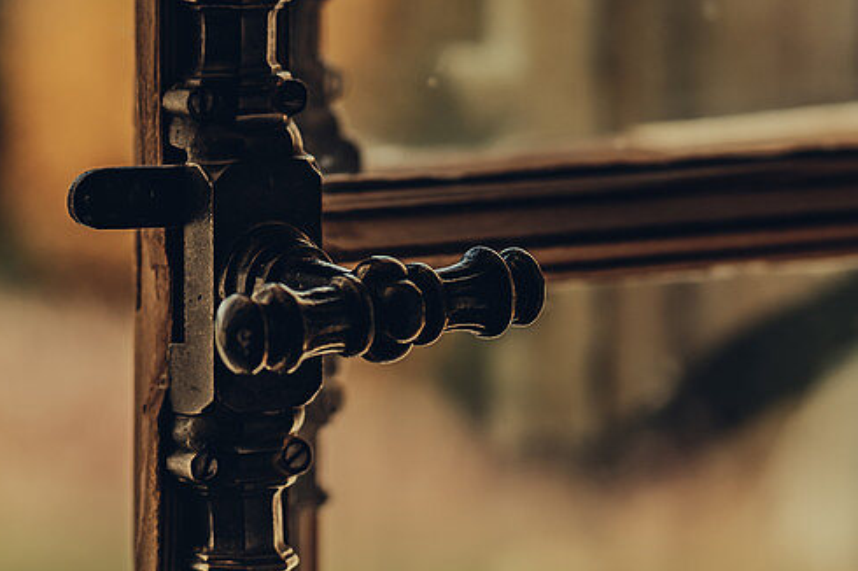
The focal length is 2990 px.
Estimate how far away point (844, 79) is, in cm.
102.5
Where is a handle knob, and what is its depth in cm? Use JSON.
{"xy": [372, 309], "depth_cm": 68.9}
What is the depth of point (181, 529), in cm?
73.0
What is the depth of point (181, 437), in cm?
72.1
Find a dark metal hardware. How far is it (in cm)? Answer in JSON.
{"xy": [267, 286], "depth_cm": 68.8}
